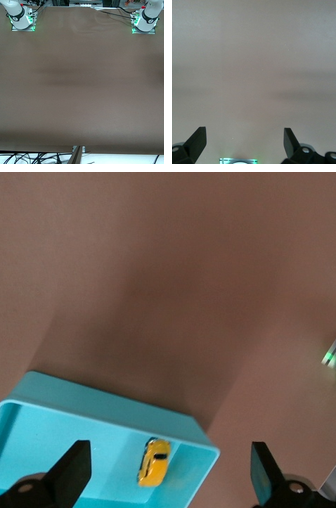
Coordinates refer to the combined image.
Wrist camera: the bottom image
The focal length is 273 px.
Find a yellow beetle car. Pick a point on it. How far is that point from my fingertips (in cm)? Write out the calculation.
Where the fingertips would meet: pixel (172, 446), depth ~ 16.4 cm
Yellow beetle car: pixel (153, 462), depth ~ 48.7 cm
Forward = object depth - fingertip depth = 48.7 - 16.4 = 32.3 cm
Right of the fingertips ~ -5.3 cm
Down from the fingertips ~ 15.1 cm
Total distance = sqrt(forward**2 + right**2 + down**2) = sqrt(32.3**2 + (-5.3)**2 + 15.1**2) = 36.0 cm
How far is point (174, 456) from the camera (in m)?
0.52
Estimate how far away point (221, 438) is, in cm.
56.2
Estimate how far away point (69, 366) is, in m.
0.41
